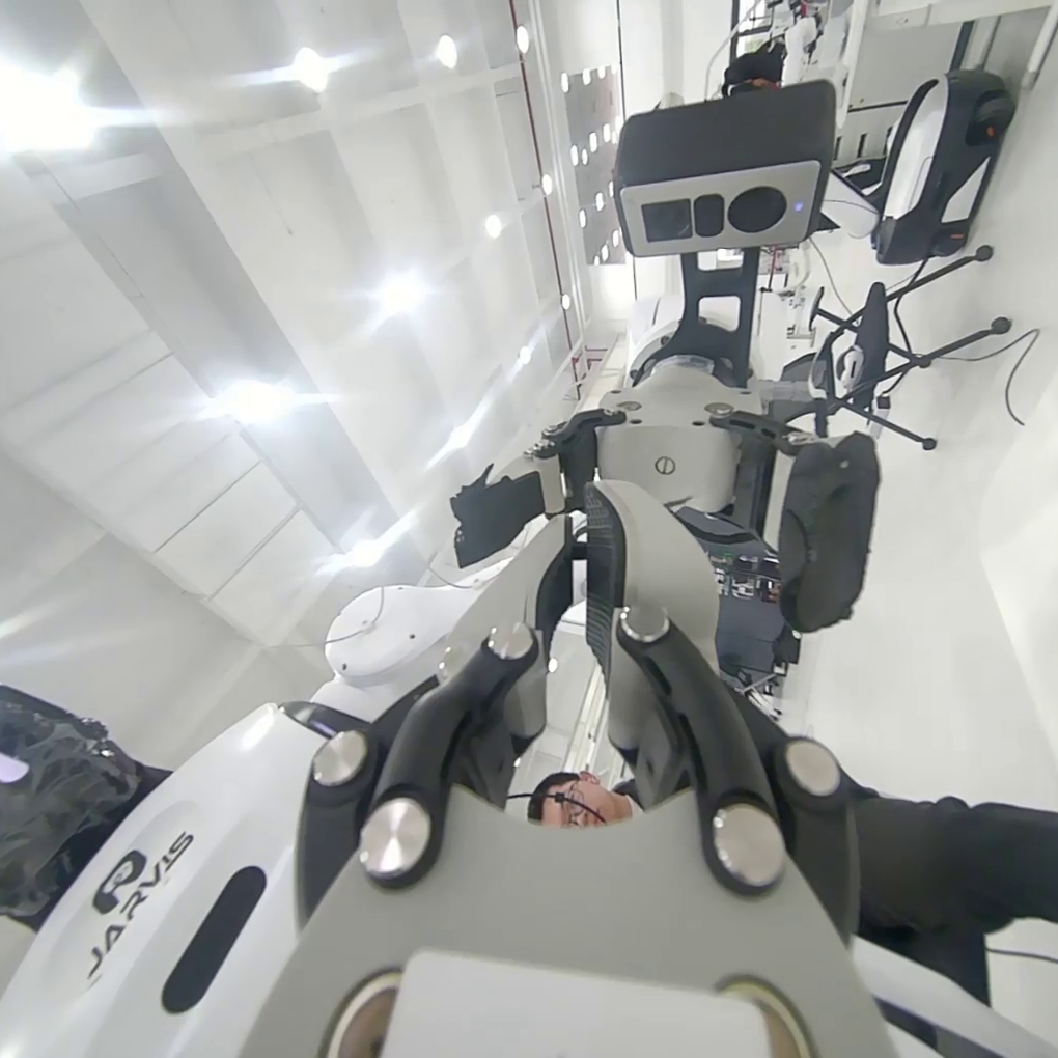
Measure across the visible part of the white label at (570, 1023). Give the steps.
True size ≈ 3.6 cm
Edge pixels: (391, 1023), (763, 1023)
Size in pixels = 763 - 391 = 372 px
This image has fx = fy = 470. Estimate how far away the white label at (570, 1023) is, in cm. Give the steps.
Distance from the camera = focal length · true size / size in pixels = 470 · 3.6 / 372 = 4.5 cm
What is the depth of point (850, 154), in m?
2.532
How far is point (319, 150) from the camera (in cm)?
302.3
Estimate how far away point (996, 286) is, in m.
1.837
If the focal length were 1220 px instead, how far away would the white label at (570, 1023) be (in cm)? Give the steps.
Distance from the camera = focal length · true size / size in pixels = 1220 · 3.6 / 372 = 11.8 cm
